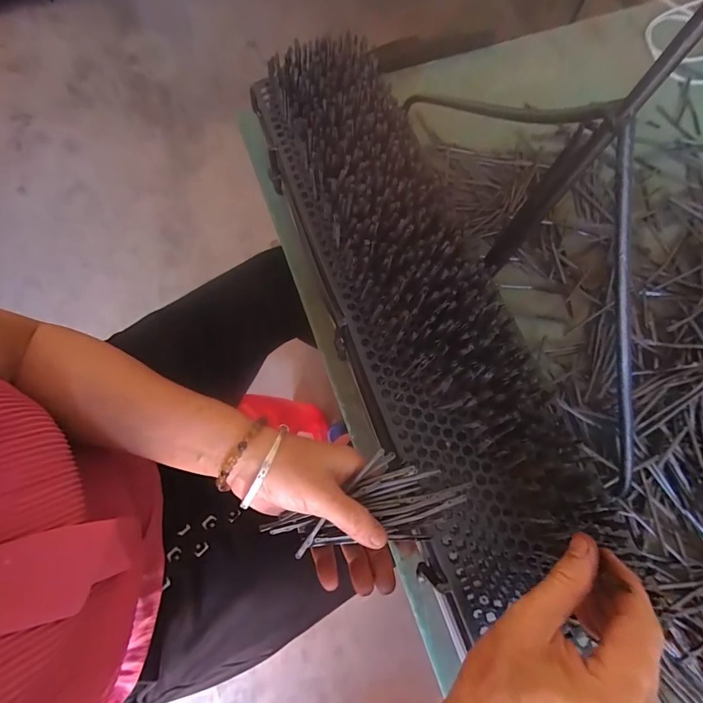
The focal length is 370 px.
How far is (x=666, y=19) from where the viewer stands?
564mm

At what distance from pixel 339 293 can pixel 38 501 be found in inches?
9.87

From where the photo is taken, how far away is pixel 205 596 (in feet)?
1.164

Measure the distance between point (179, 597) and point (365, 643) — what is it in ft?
2.221

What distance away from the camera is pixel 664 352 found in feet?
1.324

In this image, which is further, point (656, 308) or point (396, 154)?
point (656, 308)

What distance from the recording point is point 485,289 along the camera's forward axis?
314mm

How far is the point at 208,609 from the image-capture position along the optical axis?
0.353m

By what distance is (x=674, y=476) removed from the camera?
36.1 cm

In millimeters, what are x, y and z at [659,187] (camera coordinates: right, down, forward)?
(400, -214, 482)

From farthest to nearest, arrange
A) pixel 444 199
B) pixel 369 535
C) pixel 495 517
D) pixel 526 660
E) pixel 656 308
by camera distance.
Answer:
pixel 656 308 > pixel 444 199 > pixel 495 517 > pixel 369 535 > pixel 526 660

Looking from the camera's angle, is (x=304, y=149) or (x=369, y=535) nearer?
(x=369, y=535)

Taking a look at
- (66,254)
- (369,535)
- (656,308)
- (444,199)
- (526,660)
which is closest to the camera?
(526,660)

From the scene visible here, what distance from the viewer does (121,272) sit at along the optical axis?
3.676 feet

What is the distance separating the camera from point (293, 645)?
838mm

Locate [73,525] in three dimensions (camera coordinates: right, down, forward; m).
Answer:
(-0.170, 0.106, 0.226)

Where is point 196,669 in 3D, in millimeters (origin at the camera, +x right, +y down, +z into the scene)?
(-145, 297, 346)

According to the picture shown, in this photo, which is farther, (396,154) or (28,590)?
(396,154)

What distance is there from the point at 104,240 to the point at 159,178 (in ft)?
0.848

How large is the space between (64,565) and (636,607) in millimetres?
307

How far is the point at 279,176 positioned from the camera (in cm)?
41.5

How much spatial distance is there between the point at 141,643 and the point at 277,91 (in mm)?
521

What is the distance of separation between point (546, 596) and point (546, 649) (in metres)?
0.025
